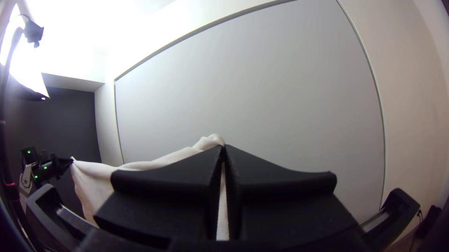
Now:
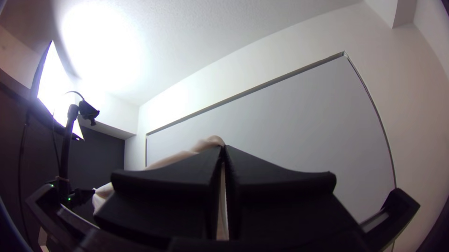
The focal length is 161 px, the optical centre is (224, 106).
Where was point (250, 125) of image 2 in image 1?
[227, 53]
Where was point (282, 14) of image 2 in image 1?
out of view
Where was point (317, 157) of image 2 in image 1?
[304, 91]
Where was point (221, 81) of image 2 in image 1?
[194, 11]
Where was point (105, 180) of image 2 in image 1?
[78, 141]
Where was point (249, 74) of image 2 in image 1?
[226, 3]
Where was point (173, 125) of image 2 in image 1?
[142, 64]
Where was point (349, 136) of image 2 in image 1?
[338, 73]
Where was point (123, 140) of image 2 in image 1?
[92, 92]
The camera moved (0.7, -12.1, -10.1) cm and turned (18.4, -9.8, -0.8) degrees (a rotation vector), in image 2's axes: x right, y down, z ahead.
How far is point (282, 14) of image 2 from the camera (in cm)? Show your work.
In image 1: out of view, so can't triangulate
Estimated depth ≈ 100.0 cm
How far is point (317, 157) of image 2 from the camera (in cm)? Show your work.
In image 1: (304, 91)
Lens distortion: too large to triangulate
Estimated depth ≈ 70.9 cm
